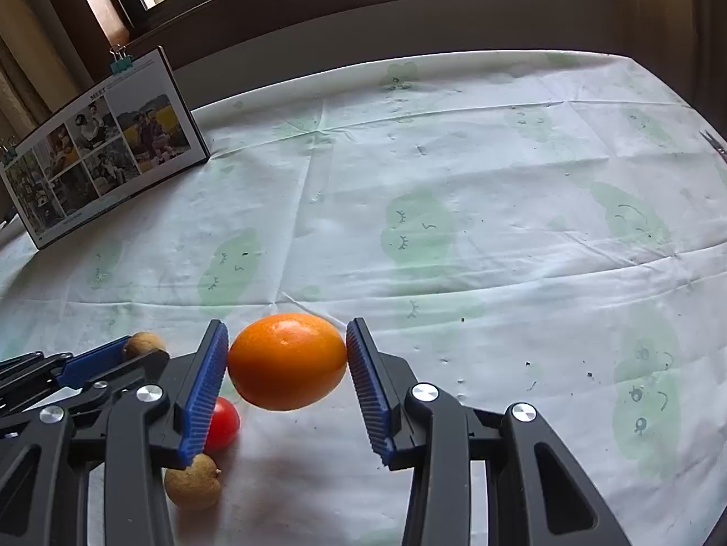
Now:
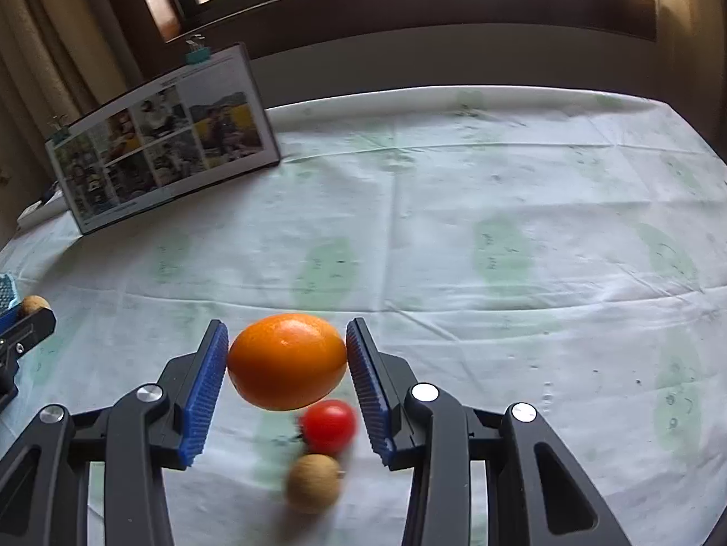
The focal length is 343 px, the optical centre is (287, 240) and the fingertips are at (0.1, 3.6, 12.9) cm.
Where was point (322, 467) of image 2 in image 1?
[201, 466]
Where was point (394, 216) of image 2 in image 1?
[303, 201]
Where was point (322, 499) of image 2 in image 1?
[197, 498]
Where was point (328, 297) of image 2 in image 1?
[229, 291]
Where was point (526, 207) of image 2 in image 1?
[453, 177]
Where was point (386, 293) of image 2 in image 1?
[284, 284]
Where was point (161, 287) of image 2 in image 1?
[95, 293]
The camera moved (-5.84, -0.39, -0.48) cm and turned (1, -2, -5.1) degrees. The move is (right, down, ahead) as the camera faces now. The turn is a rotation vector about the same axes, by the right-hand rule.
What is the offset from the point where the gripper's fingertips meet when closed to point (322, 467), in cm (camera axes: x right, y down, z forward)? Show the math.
Same point in image 1: (201, 466)
Lens distortion: too large to triangulate
Depth ≈ 12.2 cm
Right of the camera ≈ 1.5 cm
Down from the camera ≈ 9.6 cm
Offset = (right, down, depth) − fingertips = (1.5, 9.6, 12.2) − (0.1, 3.6, 12.9) = (1.4, 6.0, -0.7) cm
Between the fingers? no
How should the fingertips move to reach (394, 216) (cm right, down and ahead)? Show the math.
Same point in image 1: (303, 201)
Lens distortion: small
Without the rotation = (303, 201) rotated by (-1, 2, 5.1) degrees = (318, 209)
Shift in x = 318 − 394 = -76 px
Pixels from centre = 318 − 287 = 31 px
Depth = (focal length × move right − pixels from centre × move ahead) ÷ shift = (343 × (-5.84) − 31 × (-0.48)) ÷ (-76) = (-2003.12 − (-14.88)) ÷ (-76) = -1988.24 ÷ (-76) = 26.2 cm
Right of the camera ≈ 8.5 cm
Down from the camera ≈ -1.9 cm
Offset = (right, down, depth) − fingertips = (8.5, -1.9, 26.2) − (0.1, 3.6, 12.9) = (8.4, -5.5, 13.3) cm
Between the fingers? no
